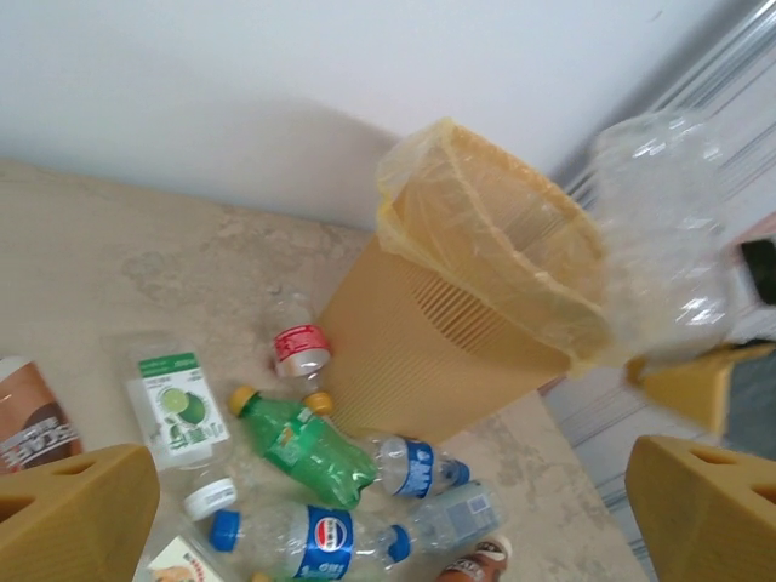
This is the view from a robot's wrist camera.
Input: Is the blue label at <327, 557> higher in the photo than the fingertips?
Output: No.
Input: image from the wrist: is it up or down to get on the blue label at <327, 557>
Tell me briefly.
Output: Down, in its own frame.
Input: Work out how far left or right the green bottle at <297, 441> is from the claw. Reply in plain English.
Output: 3.3 inches left to line up with the green bottle at <297, 441>.
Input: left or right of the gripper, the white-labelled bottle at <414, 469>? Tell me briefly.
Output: Right, that's it.
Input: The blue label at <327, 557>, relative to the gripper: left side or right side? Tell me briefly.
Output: From what I can see, left.
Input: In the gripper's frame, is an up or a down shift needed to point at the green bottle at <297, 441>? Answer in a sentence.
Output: In the gripper frame, the vertical direction toward the green bottle at <297, 441> is down.
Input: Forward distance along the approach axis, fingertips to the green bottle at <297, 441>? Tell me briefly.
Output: About 10.4 inches along the axis.
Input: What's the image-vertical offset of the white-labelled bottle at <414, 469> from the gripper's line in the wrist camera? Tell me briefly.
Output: A correction of 12.9 inches down.
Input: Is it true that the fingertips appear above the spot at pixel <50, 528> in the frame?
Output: Yes.
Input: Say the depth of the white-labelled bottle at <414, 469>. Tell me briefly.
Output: Around 20.0 inches.
